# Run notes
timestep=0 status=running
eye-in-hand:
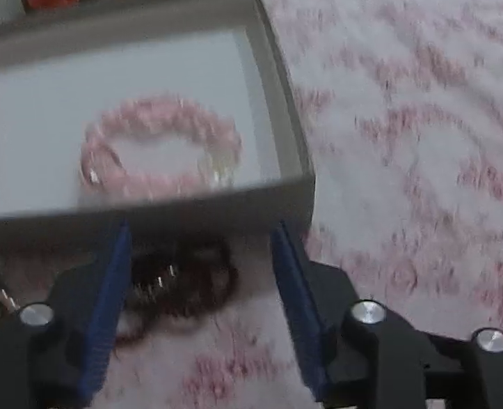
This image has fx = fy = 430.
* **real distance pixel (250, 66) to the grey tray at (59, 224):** 0.165 m.
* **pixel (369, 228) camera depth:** 0.192 m.
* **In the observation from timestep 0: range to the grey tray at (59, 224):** 0.172 m.
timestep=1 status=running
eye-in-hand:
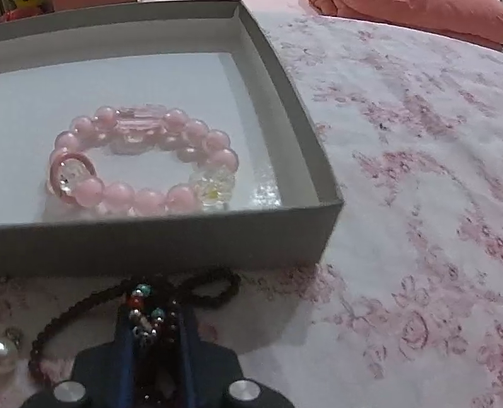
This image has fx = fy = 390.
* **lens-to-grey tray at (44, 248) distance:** 0.117 m.
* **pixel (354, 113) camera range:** 0.233 m.
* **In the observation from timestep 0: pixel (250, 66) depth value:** 0.272 m.
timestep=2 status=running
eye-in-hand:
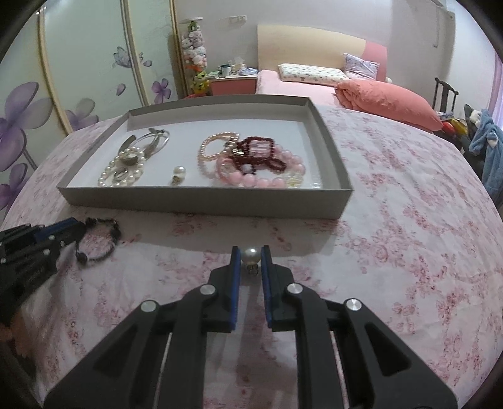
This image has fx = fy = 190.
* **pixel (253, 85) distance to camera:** 1.627 m.
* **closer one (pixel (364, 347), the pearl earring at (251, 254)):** Pixel (364, 347).
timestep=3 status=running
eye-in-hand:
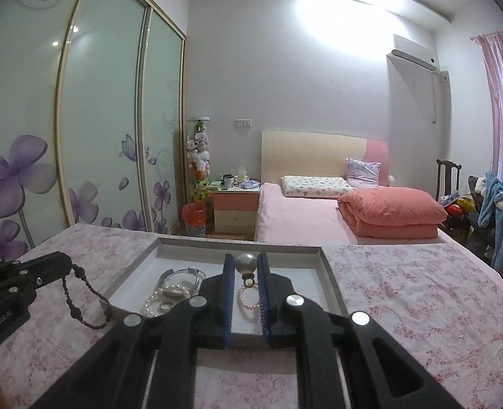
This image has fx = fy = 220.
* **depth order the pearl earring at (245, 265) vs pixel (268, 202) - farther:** Pixel (268, 202).
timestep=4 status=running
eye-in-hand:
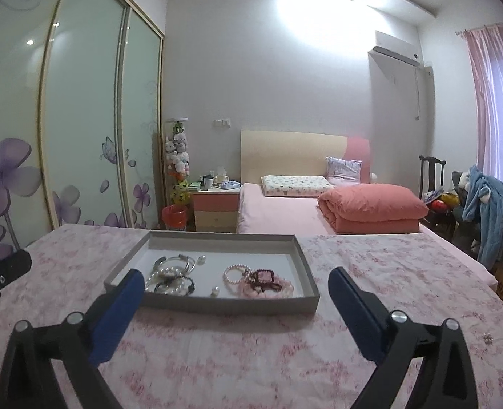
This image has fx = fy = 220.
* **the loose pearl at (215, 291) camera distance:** 0.328 m.
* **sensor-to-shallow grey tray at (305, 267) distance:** 0.375 m.
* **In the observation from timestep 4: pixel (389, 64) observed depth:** 2.086 m.
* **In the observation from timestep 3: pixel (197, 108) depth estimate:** 2.195 m.
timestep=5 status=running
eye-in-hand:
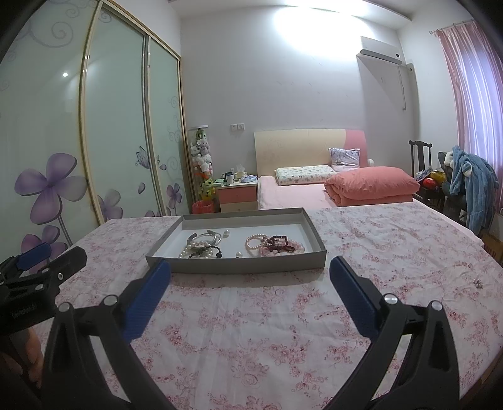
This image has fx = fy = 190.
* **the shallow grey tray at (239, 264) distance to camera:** 0.307 m.
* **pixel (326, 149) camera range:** 2.238 m.
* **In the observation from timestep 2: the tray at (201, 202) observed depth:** 0.145 m.
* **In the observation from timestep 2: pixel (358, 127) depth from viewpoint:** 0.266 m.
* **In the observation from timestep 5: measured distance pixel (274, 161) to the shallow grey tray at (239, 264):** 2.142 m.
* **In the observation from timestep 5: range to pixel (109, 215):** 1.021 m.
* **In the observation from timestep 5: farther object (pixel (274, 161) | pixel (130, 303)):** Pixel (274, 161).
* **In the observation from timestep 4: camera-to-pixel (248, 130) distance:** 2.316 m.
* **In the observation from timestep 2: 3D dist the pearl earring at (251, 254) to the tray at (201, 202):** 0.056 m.
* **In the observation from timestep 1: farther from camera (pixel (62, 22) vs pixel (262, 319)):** Pixel (62, 22).
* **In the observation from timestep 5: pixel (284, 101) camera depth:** 2.158 m.
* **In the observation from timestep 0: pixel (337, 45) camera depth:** 0.282 m.
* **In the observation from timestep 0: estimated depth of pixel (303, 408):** 0.147 m.
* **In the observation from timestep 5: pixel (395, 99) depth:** 1.978 m.
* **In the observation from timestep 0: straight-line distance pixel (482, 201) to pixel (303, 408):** 0.129 m.
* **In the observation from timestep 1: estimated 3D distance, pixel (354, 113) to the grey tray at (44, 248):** 0.192 m.
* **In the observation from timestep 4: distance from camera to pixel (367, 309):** 0.074 m.
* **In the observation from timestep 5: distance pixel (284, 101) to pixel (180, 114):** 1.329 m.
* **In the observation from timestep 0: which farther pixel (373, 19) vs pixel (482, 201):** Pixel (373, 19).
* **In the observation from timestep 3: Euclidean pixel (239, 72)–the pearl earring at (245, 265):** 2.451 m.
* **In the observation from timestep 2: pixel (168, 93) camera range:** 1.616 m.
